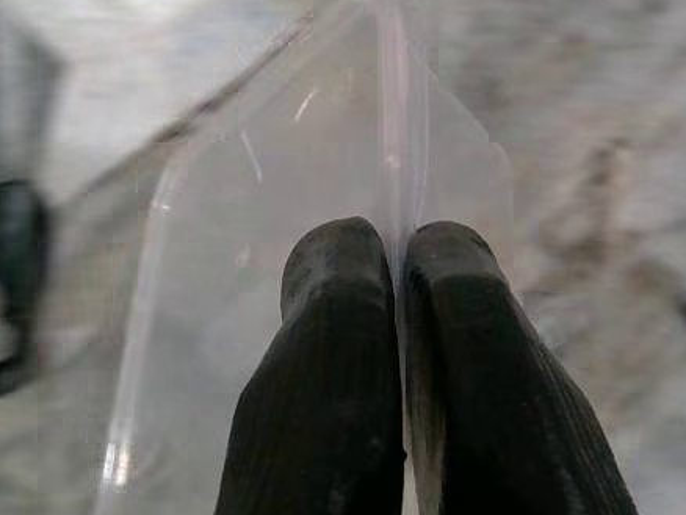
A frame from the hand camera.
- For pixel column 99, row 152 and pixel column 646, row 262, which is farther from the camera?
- Pixel column 646, row 262 is the more distant one.
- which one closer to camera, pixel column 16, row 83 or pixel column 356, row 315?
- Pixel column 356, row 315 is nearer the lens.
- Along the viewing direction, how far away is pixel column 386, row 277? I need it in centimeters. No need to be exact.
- 8 centimeters, roughly.
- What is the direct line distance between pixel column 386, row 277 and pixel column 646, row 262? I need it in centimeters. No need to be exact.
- 82 centimeters
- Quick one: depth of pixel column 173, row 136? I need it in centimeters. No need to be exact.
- Maybe 59 centimeters.
